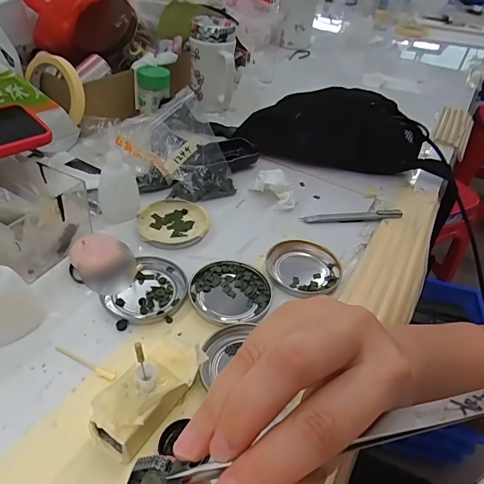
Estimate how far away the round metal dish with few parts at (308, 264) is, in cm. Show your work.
Edges: (265, 268), (341, 268)
True size ≈ 8.2 cm
Size in the image = 341 - 265 = 76 px
Focal length ≈ 390 px
Distance = focal length * true size / size in the image = 390 * 8.2 / 76 = 42.1 cm
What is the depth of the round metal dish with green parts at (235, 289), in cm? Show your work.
Edges: (188, 292), (272, 292)
True size ≈ 8.2 cm
Size in the image = 272 - 188 = 84 px
Distance = focal length * true size / size in the image = 390 * 8.2 / 84 = 38.1 cm
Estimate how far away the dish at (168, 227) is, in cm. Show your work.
Edges: (136, 224), (209, 224)
True size ≈ 8.4 cm
Size in the image = 209 - 136 = 73 px
Distance = focal length * true size / size in the image = 390 * 8.4 / 73 = 44.9 cm
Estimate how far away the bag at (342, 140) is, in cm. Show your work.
Edges: (233, 133), (451, 169)
True size ≈ 33.6 cm
Size in the image = sqrt((451 - 233)^2 + (169 - 133)^2) = 221 px
Distance = focal length * true size / size in the image = 390 * 33.6 / 221 = 59.3 cm
